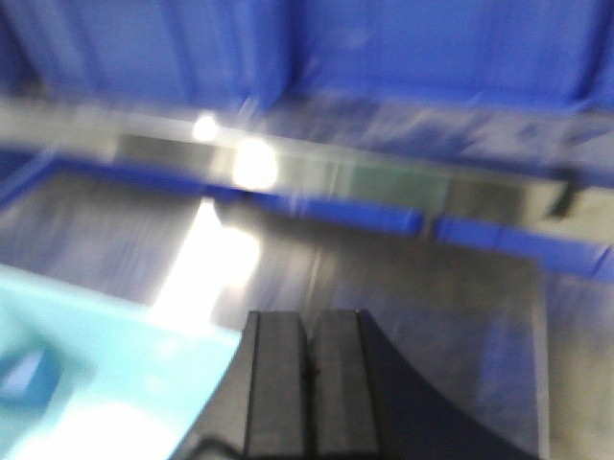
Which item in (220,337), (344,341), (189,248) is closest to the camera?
(344,341)

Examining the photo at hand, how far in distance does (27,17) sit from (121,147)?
0.195 m

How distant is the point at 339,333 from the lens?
10.1 cm

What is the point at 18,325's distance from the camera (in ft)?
1.267

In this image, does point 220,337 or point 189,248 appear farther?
point 189,248

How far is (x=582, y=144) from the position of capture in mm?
493

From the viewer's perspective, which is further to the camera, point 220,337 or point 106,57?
point 106,57

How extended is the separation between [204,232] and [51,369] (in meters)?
0.221

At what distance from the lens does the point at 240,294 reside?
48.8 centimetres

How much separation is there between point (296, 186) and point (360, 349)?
43.2 centimetres

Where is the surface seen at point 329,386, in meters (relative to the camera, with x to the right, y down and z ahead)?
(0.004, 0.031, 0.085)

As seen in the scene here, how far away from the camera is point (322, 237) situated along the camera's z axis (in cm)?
54.9

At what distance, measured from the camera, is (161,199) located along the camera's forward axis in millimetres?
624

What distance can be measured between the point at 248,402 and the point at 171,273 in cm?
45.9

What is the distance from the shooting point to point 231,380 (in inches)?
3.50

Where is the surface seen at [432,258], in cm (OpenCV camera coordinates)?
(13.4, 4.8, 51.1)

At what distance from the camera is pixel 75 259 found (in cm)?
54.6

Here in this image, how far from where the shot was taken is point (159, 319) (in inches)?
13.13

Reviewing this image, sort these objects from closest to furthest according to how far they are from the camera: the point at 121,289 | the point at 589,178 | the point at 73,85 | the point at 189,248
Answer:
the point at 589,178, the point at 121,289, the point at 189,248, the point at 73,85

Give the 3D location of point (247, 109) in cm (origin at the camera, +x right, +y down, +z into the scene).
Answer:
(-6.9, -12.1, 55.0)

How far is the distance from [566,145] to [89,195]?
1.894 feet

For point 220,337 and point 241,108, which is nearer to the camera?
point 220,337

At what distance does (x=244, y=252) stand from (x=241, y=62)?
208mm
